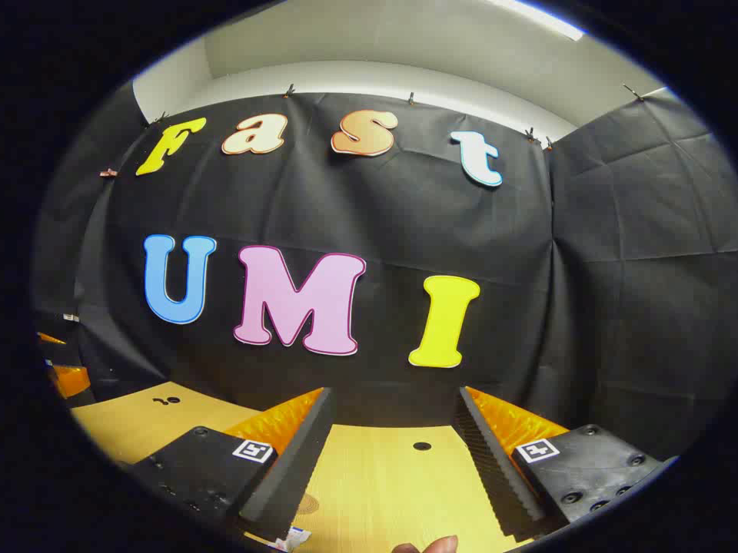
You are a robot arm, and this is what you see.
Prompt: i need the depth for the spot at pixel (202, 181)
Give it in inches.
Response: Roughly 25.6 inches.

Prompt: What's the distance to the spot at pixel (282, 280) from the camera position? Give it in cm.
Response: Looks like 66.6 centimeters.

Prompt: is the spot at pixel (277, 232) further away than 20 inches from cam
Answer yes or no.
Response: Yes

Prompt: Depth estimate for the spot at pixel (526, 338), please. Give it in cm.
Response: It's 67.1 centimeters away.

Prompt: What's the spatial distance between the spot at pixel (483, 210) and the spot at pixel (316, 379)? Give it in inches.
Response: About 31.3 inches, straight-line.

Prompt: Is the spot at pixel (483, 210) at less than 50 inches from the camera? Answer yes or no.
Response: Yes

